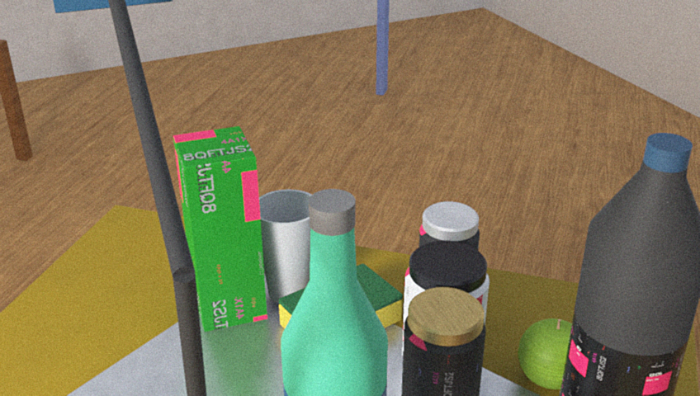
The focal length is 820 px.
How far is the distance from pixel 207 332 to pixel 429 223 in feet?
0.87

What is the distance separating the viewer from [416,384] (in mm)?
704

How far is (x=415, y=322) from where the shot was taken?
2.230 ft

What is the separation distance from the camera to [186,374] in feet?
1.57

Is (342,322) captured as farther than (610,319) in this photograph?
No

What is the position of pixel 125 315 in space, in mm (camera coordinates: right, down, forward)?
(-247, 129, 906)

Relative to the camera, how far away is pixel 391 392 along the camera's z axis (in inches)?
31.49

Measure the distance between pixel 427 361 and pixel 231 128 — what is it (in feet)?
1.06

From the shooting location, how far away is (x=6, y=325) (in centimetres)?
89.2

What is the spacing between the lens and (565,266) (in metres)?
2.56

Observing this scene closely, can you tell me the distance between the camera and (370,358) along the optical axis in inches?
22.04

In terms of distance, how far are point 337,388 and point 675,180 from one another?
27.4cm

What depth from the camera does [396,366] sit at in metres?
0.83

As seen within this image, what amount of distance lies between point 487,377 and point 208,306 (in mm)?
295

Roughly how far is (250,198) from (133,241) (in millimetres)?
283

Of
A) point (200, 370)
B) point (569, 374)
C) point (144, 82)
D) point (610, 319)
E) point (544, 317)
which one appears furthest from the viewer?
point (544, 317)

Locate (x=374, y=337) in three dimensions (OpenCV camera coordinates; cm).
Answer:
(1.7, 9.5, 56.4)

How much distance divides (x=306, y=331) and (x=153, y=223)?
0.56 m

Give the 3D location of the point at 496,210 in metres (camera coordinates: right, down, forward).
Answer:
(0.506, 0.044, 2.842)

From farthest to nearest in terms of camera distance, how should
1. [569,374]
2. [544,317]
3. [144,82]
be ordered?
[544,317]
[569,374]
[144,82]

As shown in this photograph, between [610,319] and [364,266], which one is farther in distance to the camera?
[364,266]

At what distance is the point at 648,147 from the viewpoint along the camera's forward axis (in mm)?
573
